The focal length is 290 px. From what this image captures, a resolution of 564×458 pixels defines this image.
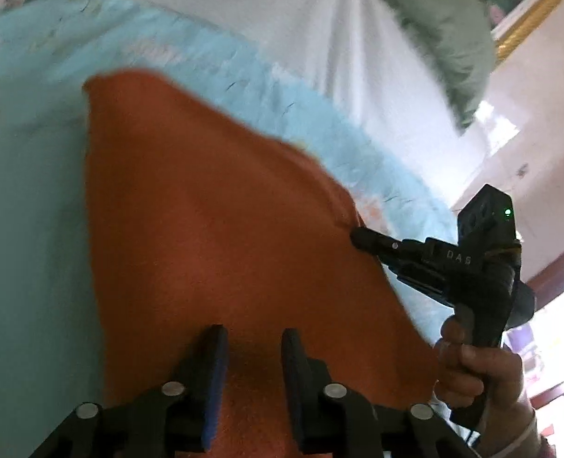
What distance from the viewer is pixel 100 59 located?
0.680 ft

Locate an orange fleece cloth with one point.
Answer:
(212, 237)

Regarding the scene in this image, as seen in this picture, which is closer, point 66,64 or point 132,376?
point 132,376

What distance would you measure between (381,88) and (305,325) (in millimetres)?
557

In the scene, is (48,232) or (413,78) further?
(413,78)

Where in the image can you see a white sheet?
[330, 18]

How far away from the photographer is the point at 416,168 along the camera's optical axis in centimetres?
73.2

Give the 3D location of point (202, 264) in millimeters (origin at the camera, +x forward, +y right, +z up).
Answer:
(126, -36, -16)

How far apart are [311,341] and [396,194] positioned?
0.44 m

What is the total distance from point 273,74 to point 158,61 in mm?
212

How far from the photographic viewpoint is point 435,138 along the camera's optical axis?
67.0 cm

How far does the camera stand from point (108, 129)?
13.4 centimetres

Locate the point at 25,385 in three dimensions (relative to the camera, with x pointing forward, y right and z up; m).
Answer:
(0.067, -0.102, -0.060)

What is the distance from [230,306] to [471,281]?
0.538ft

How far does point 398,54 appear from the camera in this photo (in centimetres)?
47.9

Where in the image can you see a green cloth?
[437,18]

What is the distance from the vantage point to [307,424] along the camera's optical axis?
0.214 feet

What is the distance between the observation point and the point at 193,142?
17.0cm

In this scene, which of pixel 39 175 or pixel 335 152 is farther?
pixel 335 152

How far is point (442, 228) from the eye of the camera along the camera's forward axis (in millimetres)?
628
